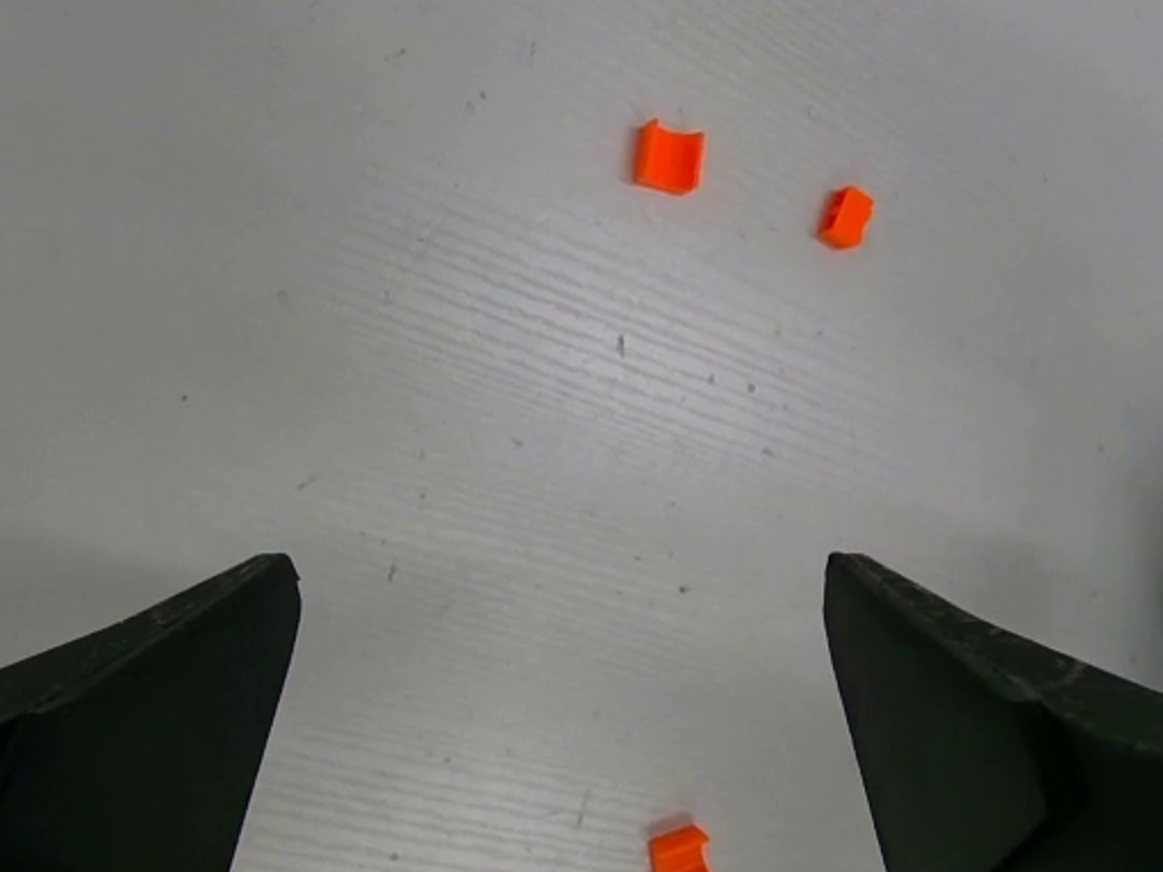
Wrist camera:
If you nudge a selection box from the smaller orange brick at (847, 212) to the small orange lego at (670, 155) on this image using arrow keys, do you press left or right?
left

Suppose a bug flipped the camera feed horizontally. Would the small orange lego at (670, 155) then show up to the right or left of the smaller orange brick at (847, 212)?
right

